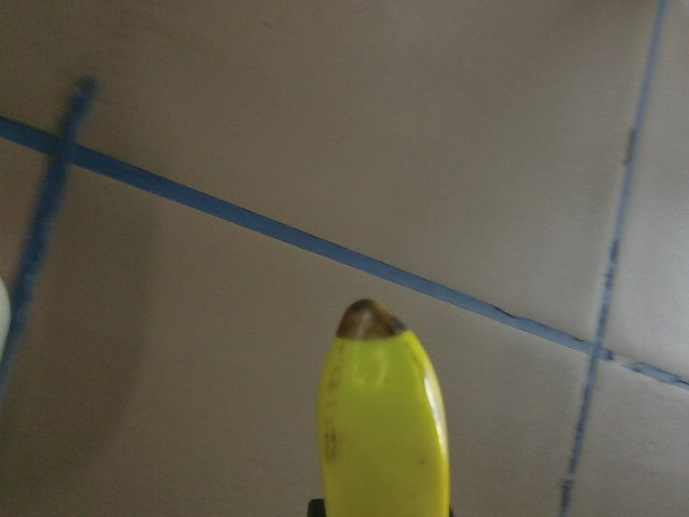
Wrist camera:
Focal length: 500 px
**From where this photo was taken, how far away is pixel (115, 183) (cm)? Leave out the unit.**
23.1

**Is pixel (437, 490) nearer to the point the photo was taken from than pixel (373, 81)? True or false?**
true

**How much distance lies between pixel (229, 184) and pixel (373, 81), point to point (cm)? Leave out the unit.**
9.4

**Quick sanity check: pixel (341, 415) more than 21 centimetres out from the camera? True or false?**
false

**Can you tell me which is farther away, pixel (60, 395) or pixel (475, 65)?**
pixel (475, 65)

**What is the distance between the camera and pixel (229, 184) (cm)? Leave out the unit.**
23.7

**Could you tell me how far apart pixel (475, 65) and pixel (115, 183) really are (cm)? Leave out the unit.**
21.9

